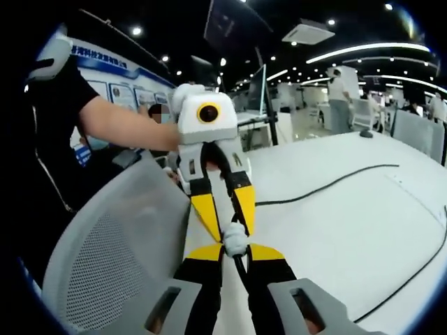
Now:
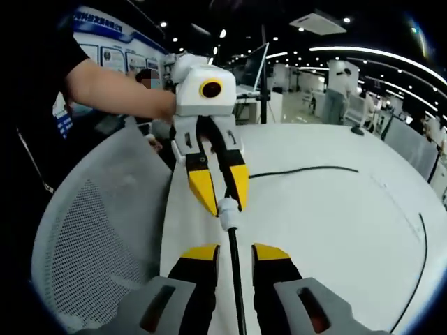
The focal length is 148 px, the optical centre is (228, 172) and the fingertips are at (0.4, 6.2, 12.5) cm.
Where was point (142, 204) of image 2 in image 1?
[163, 232]
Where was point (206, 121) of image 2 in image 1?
[211, 147]
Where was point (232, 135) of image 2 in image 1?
[237, 157]
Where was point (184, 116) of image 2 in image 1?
[189, 144]
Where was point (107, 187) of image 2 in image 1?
[126, 217]
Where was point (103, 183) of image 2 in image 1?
[121, 214]
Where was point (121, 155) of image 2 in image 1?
[138, 187]
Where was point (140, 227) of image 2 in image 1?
[160, 254]
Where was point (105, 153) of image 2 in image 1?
[122, 185]
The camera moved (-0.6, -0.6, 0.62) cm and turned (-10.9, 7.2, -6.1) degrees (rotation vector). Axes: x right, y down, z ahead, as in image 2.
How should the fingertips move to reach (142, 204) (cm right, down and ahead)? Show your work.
Same point in image 1: (163, 232)
Lens distortion: too large to triangulate
Estimated depth ≈ 24.6 cm
Right of the camera ≈ -16.5 cm
Down from the camera ≈ 6.0 cm
Offset = (right, down, depth) − fingertips = (-16.5, 6.0, 24.6) − (0.4, 6.2, 12.5) = (-16.9, -0.2, 12.1) cm
If I closed now, would that point be between the fingertips? no
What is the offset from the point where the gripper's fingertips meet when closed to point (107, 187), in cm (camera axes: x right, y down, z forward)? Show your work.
Same point in image 1: (126, 217)
Lens distortion: too large to triangulate
Estimated depth ≈ 18.8 cm
Right of the camera ≈ -20.5 cm
Down from the camera ≈ 2.4 cm
Offset = (right, down, depth) − fingertips = (-20.5, 2.4, 18.8) − (0.4, 6.2, 12.5) = (-20.9, -3.8, 6.3) cm
If I closed now, would that point be between the fingertips? no
